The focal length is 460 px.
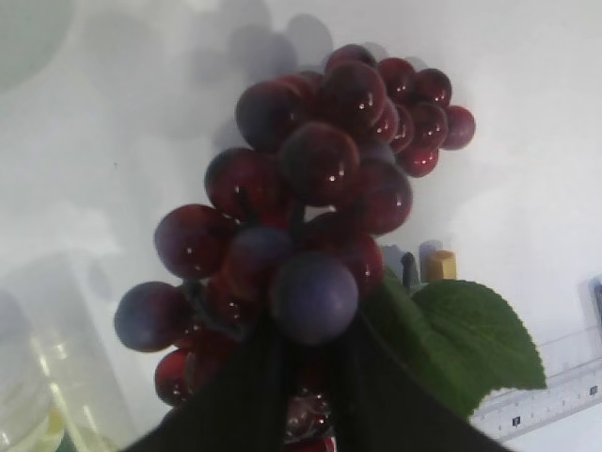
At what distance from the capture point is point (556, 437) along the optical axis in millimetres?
280

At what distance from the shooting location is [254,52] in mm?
174

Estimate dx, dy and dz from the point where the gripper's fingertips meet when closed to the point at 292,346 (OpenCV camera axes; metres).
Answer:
(-0.004, -0.003, -0.020)

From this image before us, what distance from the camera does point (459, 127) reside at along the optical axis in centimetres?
18.7

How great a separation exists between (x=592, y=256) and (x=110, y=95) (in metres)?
0.25

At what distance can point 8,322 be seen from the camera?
6.78 inches

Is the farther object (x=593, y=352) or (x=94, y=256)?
(x=593, y=352)

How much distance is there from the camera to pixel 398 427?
0.218 feet

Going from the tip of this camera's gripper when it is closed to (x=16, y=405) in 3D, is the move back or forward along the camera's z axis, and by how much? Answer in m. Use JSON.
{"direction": "forward", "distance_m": 0.021}

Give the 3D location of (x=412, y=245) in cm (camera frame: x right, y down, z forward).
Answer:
(5.2, 1.6, 21.5)

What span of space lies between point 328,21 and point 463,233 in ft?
0.38

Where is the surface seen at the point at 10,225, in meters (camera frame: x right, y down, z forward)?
(-0.102, 0.005, 0.165)

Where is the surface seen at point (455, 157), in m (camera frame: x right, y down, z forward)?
(0.070, -0.024, 0.211)

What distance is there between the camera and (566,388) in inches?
10.47

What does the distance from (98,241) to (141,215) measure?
1.8cm

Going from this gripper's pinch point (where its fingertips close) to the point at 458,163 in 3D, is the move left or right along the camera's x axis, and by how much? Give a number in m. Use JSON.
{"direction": "right", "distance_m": 0.070}

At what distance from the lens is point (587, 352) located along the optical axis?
0.865 feet

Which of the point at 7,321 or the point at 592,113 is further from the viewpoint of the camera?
the point at 592,113

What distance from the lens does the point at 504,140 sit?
0.22m

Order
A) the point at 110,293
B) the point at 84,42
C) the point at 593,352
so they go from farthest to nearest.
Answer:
1. the point at 593,352
2. the point at 110,293
3. the point at 84,42

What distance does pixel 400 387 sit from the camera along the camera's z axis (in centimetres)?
7.9

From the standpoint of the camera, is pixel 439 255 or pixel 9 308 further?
pixel 439 255

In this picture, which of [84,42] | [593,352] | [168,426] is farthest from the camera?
[593,352]

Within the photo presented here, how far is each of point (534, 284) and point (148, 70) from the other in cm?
21.2

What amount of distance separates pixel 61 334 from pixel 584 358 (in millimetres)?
268

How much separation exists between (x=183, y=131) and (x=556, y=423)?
27.0cm

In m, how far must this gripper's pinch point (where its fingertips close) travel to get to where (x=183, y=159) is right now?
0.09
